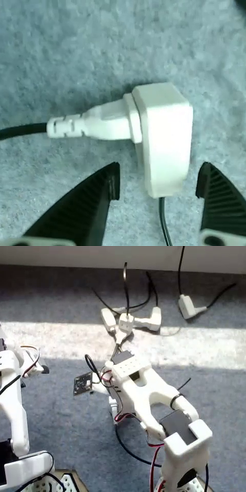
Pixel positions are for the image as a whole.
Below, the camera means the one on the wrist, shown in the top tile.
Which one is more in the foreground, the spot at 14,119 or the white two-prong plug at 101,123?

The white two-prong plug at 101,123

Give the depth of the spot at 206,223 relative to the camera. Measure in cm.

8.1 cm

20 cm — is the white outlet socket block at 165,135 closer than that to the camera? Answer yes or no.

Yes

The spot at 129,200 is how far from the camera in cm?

15.5 cm

